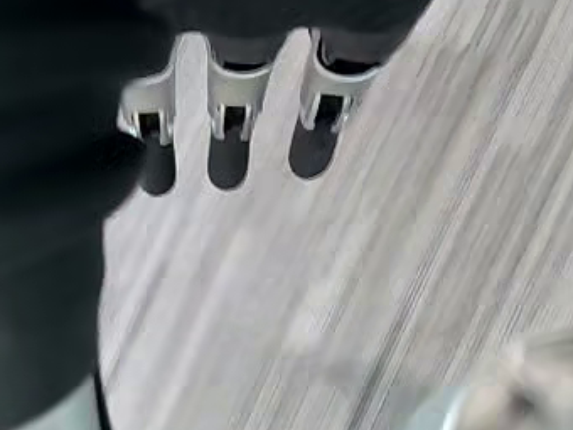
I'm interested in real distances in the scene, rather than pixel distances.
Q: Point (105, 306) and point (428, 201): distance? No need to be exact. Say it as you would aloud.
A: Seventeen inches.
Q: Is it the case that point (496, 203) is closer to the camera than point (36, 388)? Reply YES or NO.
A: NO.
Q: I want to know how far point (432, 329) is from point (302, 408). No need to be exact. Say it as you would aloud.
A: Seven inches.
